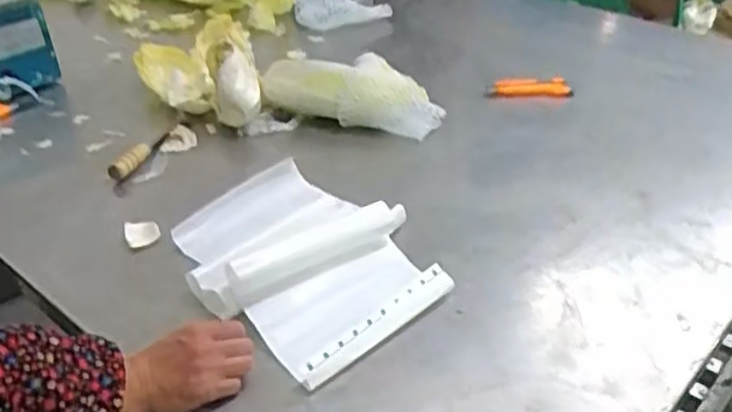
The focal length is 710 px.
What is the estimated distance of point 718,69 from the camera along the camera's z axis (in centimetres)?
126.8

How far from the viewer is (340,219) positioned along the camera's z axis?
85.3 centimetres

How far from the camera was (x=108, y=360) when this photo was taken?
64.2 centimetres

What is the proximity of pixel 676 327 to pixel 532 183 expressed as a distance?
0.29m

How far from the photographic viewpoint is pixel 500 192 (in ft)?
3.33

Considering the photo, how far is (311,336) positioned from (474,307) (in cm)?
18.6

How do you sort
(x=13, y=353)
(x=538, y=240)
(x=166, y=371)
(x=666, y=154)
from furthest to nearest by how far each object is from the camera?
(x=666, y=154) → (x=538, y=240) → (x=166, y=371) → (x=13, y=353)

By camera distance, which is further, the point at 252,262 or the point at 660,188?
the point at 660,188

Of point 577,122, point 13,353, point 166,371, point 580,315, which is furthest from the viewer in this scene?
point 577,122

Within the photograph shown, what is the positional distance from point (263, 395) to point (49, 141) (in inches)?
28.26

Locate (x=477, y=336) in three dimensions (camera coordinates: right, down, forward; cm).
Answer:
(12.0, 14.1, 76.6)

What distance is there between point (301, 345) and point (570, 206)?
0.40m

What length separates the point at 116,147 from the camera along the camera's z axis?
113.4cm

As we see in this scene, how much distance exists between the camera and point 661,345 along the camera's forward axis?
0.73 metres

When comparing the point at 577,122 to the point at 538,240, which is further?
the point at 577,122

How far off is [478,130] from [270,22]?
0.64m

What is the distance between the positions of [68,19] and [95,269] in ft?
4.26

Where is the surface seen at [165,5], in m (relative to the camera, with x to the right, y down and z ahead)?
(-0.514, -0.514, 1.824)

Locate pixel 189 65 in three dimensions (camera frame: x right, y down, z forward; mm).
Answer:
(-323, -257, 1303)

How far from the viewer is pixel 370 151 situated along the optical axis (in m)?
1.12

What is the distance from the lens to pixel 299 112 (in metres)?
1.16

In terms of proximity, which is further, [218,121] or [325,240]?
[218,121]

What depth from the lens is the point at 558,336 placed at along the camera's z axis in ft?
2.47
